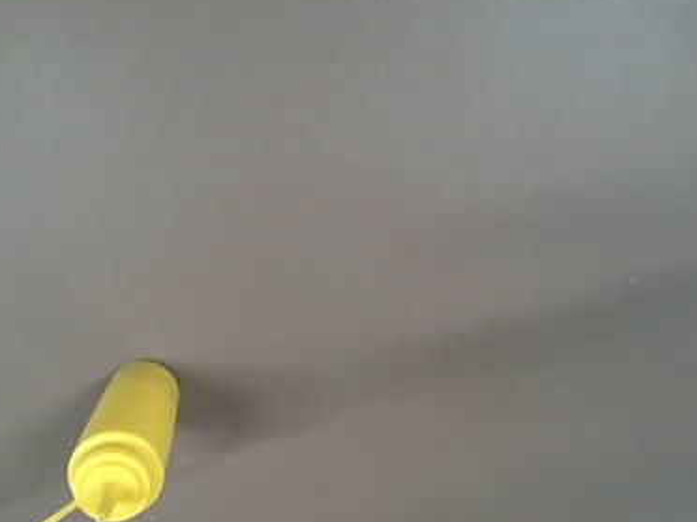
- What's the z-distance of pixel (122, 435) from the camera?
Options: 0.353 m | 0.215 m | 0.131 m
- 0.353 m
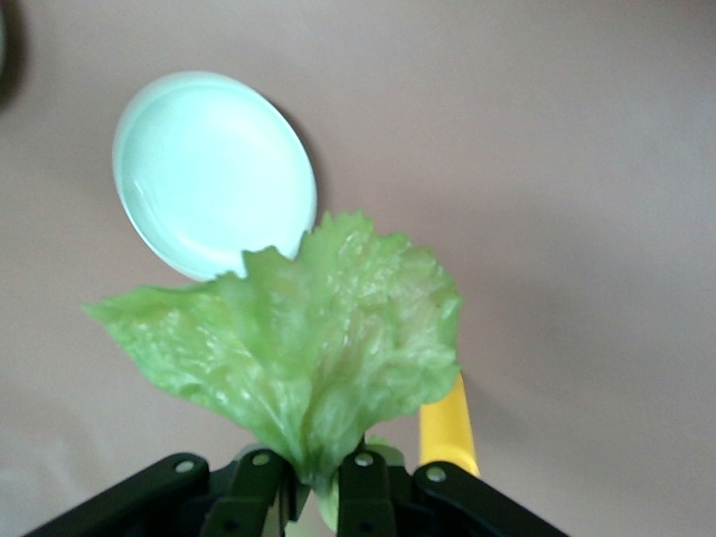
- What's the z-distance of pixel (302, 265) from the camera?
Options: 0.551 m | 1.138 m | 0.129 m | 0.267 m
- 0.129 m
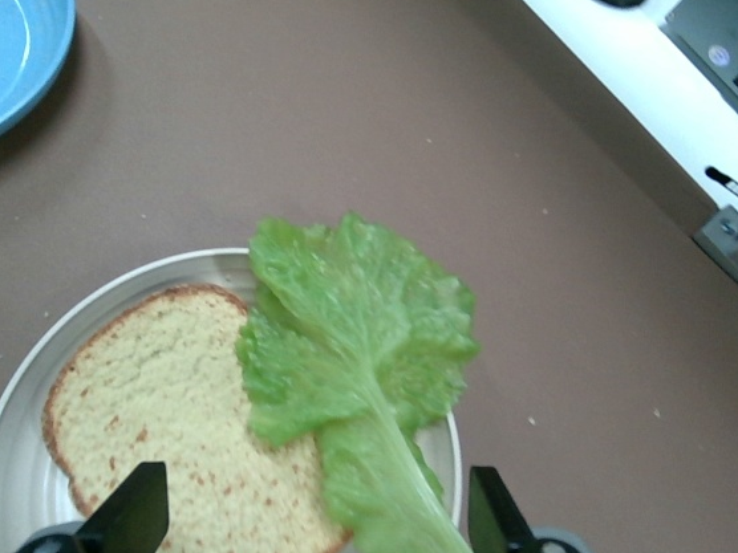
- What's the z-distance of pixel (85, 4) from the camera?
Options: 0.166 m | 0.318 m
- 0.318 m
